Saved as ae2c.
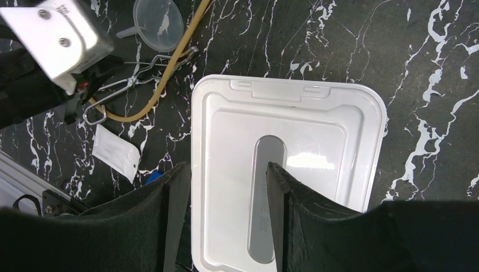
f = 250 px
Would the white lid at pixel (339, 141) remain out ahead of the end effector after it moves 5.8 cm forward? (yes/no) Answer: yes
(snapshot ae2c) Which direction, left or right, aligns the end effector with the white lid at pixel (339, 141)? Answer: Should be right.
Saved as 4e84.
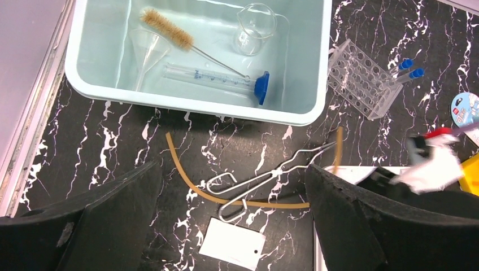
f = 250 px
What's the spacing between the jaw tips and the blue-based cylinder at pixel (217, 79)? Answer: About 28.9 cm straight-line.
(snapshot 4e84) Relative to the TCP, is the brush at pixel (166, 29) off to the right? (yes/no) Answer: no
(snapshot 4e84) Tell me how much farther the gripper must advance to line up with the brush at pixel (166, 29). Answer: Roughly 30.7 cm ahead of the tips.
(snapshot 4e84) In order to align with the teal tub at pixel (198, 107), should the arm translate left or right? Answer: The answer is left.
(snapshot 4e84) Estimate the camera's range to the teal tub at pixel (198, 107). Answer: Roughly 26.6 cm from the viewpoint.
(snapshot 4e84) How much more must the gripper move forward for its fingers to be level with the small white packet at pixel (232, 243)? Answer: 3.9 cm ahead.
